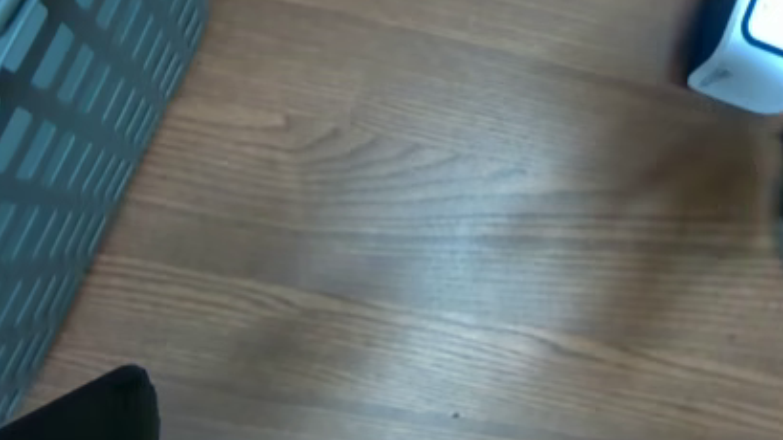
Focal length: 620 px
side shift to align with the grey plastic basket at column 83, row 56 ... 17.0 centimeters left.
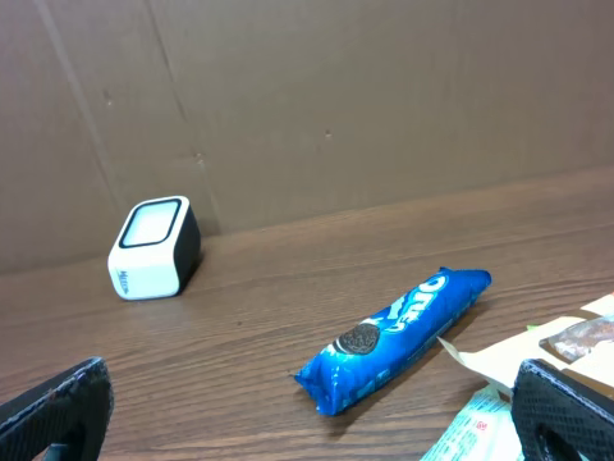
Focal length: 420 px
side shift to align with the blue Oreo pack ... 5.2 centimeters right.
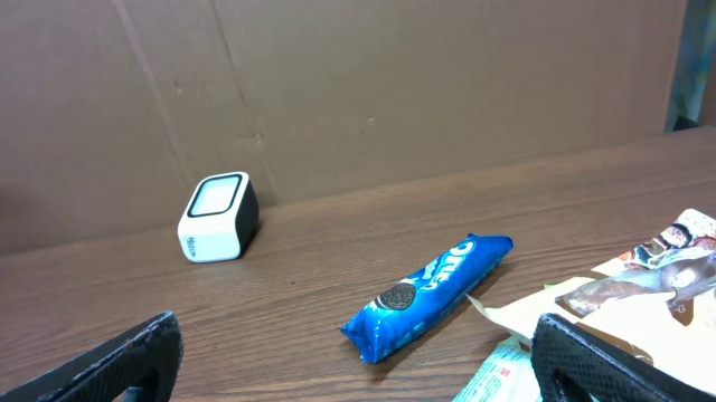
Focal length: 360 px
side shift to align with the blue Oreo pack ... 5.2 centimeters right.
